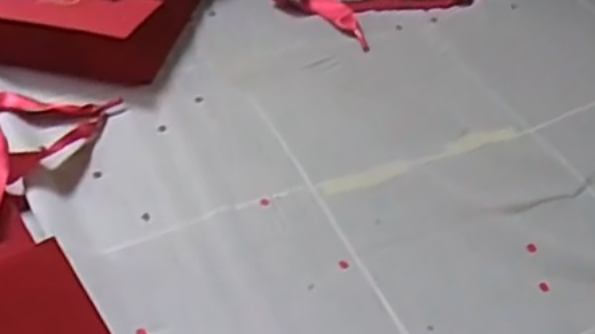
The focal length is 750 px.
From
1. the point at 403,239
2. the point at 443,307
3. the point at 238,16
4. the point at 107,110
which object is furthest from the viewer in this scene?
the point at 238,16

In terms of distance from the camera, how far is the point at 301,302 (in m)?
0.39

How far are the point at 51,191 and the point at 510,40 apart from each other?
389 mm

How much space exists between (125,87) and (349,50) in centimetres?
17.7

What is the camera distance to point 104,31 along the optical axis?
1.705ft

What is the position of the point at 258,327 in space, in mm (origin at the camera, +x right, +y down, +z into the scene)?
(-20, 82, 381)

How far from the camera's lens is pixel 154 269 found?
40.6 cm

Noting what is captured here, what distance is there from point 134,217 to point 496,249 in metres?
0.21

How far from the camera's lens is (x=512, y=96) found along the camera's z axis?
21.96 inches

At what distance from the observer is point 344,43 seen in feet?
1.98

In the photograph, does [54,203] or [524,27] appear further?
[524,27]

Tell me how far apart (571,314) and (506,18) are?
34.0 cm

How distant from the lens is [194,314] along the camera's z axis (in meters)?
0.38

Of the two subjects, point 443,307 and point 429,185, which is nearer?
point 443,307

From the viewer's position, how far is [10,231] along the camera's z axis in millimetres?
350

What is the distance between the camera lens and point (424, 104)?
0.54 m

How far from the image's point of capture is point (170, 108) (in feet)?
1.72

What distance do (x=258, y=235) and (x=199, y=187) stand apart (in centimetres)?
5.5

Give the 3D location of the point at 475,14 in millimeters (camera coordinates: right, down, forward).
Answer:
(156, -134, 654)

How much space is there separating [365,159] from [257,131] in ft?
0.26

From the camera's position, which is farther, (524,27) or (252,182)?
(524,27)

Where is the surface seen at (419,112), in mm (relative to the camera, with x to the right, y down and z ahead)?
(87, -39, 531)

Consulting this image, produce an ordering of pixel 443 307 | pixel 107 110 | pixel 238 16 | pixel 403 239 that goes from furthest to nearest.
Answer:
pixel 238 16, pixel 107 110, pixel 403 239, pixel 443 307
